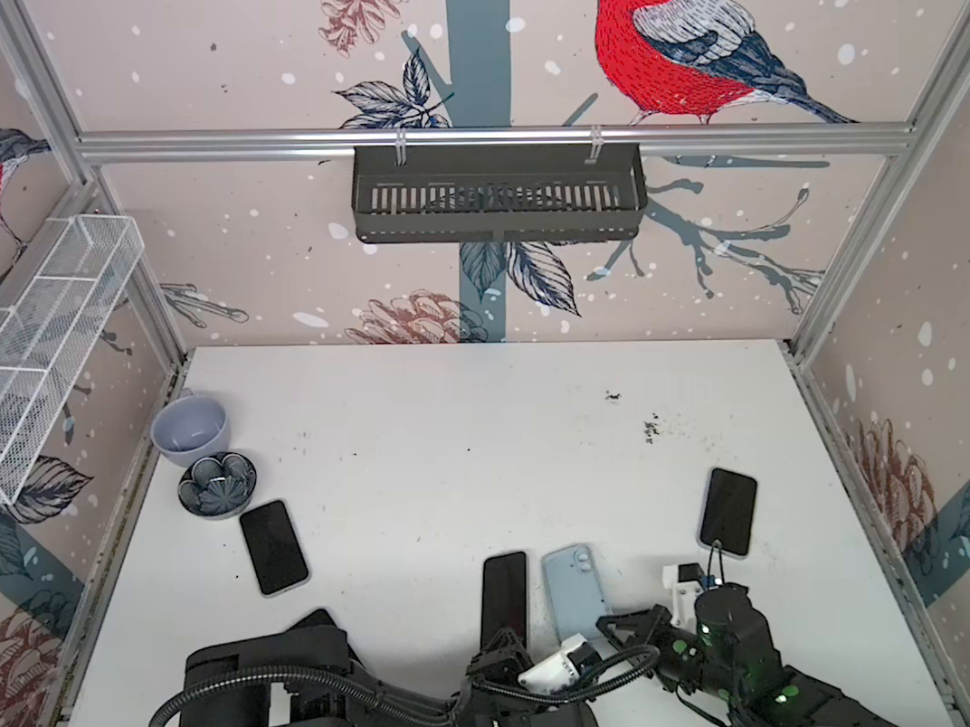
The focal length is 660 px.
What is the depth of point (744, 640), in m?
0.646
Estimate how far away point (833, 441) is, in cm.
117.1
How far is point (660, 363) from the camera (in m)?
1.230
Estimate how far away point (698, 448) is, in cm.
110.4
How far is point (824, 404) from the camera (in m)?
1.225
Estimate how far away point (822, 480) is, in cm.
106.7
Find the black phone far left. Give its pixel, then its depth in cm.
(280, 562), 95.8 cm
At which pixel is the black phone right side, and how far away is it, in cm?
(734, 502), 103.5 cm
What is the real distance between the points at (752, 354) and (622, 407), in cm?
29.0
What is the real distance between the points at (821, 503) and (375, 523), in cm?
69.6
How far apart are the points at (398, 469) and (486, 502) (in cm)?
15.2
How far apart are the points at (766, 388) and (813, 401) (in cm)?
10.8
